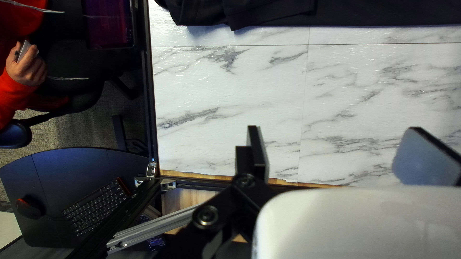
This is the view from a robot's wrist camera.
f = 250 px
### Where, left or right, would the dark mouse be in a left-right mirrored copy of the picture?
right

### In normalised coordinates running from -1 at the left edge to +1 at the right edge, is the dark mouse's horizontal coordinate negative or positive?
negative

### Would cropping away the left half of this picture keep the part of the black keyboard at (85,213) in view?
no

